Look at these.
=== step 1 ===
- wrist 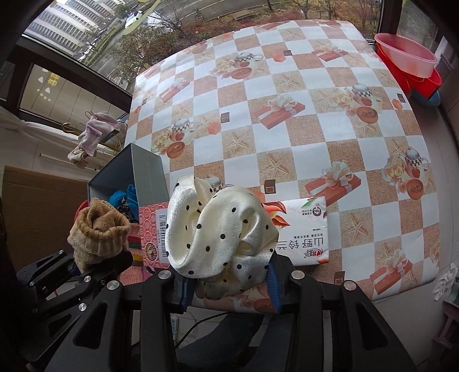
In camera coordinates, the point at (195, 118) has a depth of 37.5 cm.
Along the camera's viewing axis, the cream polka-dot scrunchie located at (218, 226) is 8.0 cm out.
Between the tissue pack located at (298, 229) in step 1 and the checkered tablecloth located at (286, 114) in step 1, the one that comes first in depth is the tissue pack.
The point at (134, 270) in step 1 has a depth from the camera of 32.5 cm.
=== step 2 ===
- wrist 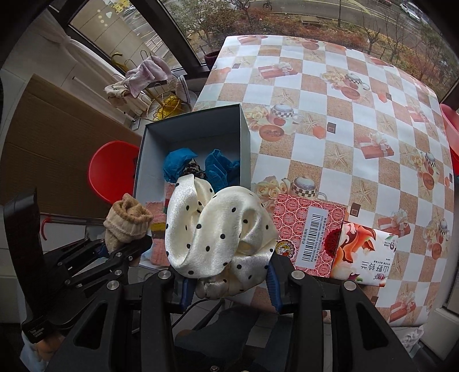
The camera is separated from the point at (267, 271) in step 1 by 9.2 cm.
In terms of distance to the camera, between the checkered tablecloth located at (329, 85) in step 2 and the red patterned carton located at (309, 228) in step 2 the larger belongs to the checkered tablecloth.
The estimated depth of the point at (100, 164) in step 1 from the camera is 121.4 cm.
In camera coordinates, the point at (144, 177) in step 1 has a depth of 31.6 cm.
